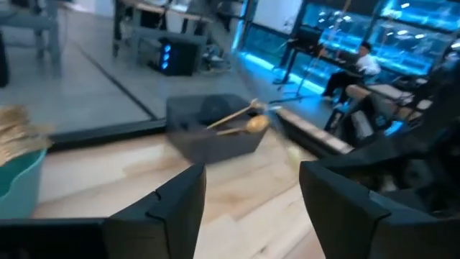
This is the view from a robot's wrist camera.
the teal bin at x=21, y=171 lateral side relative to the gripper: left
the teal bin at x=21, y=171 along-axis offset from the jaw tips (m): 0.116
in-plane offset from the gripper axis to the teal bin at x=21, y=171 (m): 0.231 left, 0.067 down
